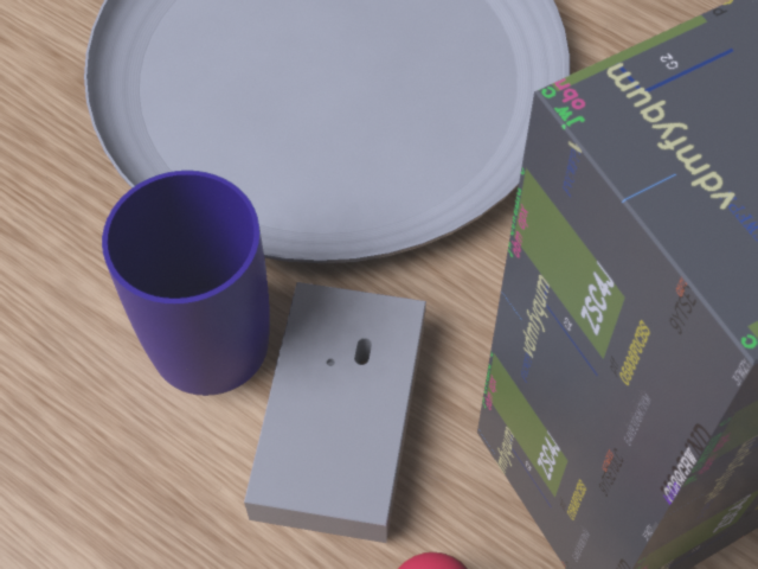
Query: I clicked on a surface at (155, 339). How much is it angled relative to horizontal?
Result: 89°.
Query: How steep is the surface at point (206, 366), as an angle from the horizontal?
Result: 87°.
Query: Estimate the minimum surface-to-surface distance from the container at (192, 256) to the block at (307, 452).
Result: 0.8 cm.
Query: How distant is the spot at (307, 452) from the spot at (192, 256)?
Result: 11.3 cm.
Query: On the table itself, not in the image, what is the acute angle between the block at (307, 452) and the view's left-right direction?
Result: 80°.
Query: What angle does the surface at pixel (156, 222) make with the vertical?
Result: 1°.
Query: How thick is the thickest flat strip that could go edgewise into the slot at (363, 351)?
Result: 0.7 cm.
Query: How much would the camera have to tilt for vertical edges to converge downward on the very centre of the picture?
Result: 30°.
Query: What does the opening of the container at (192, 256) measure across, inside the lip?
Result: 6.2 cm.
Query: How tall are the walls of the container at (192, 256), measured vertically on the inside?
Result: 9.3 cm.
